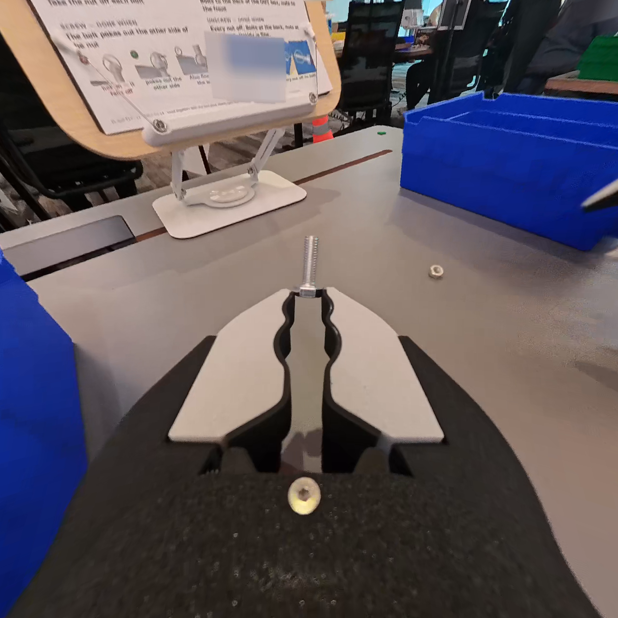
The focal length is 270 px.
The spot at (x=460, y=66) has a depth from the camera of 2795 millimeters.
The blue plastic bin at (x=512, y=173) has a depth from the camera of 315 millimeters.
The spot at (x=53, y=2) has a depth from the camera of 222 millimeters.
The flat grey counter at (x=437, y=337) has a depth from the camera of 232 millimeters.
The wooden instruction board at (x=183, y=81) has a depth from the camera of 275 millimeters.
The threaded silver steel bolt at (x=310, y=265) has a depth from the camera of 131 millimeters.
